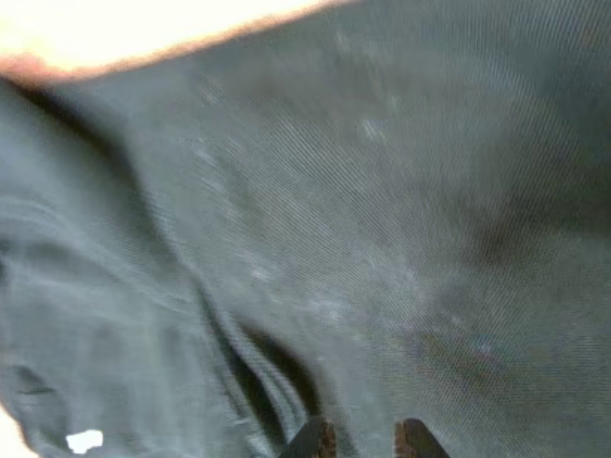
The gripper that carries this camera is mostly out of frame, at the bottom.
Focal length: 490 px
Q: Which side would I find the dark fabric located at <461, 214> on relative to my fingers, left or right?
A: Right
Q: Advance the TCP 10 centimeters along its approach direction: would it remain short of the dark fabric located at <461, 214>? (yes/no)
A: No
